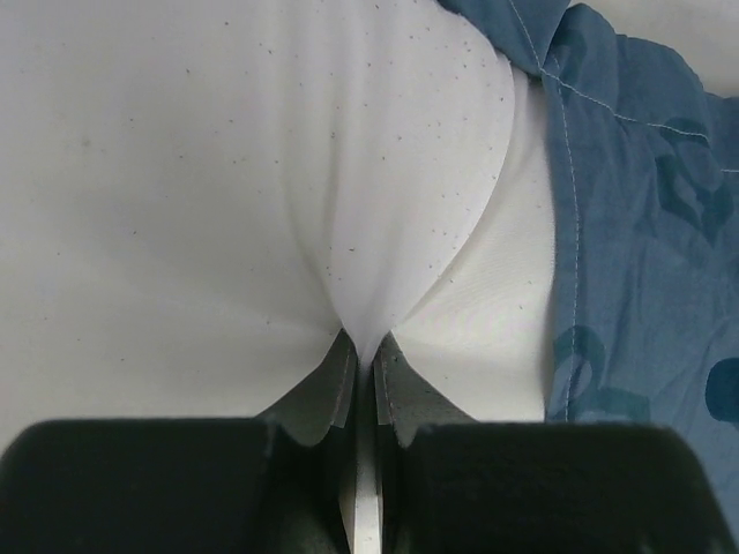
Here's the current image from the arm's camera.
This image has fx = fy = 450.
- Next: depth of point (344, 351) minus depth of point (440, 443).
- 0.085 metres
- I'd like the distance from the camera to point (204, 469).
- 0.032 metres
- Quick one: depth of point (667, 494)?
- 0.030 metres
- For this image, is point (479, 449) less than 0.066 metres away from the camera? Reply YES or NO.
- YES
